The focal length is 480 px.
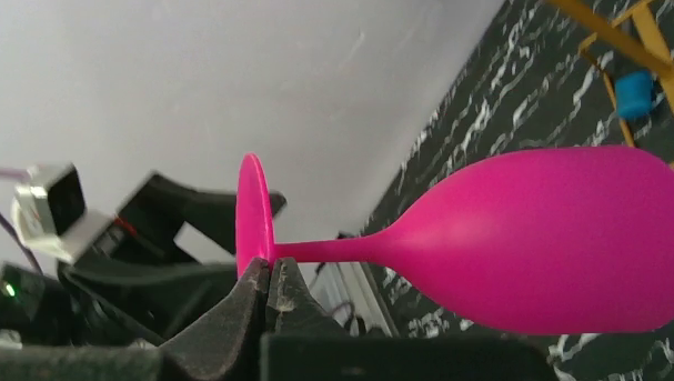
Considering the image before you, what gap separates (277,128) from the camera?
689mm

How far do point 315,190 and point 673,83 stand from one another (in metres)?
0.481

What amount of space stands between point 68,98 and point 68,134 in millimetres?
52

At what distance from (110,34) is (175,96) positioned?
0.352 feet

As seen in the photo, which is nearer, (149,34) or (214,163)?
(149,34)

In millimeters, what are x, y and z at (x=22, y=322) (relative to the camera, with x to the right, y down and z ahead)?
(-230, 97, 329)

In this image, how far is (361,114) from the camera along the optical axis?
70.7 cm

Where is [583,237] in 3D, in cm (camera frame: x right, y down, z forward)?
(8.3, 1.6, 16.9)

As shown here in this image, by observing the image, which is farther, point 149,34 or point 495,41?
point 495,41

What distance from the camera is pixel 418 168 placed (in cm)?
69.3

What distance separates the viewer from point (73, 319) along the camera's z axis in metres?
0.352

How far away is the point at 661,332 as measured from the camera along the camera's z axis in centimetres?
35.9

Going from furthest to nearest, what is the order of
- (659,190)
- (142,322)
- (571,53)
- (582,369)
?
(571,53)
(582,369)
(142,322)
(659,190)

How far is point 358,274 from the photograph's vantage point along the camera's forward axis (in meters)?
0.737

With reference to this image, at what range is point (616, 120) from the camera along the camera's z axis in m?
0.448

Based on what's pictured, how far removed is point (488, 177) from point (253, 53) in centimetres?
50.4

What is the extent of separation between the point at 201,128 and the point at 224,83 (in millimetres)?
72

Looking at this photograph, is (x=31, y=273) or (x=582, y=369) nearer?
(x=31, y=273)

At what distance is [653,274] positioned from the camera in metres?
0.169

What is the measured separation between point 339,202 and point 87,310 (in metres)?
0.470

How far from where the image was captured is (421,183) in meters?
0.672

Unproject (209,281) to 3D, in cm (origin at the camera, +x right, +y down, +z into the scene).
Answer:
(-7.9, 5.6, 29.1)

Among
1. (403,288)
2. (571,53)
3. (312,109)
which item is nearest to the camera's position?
(571,53)
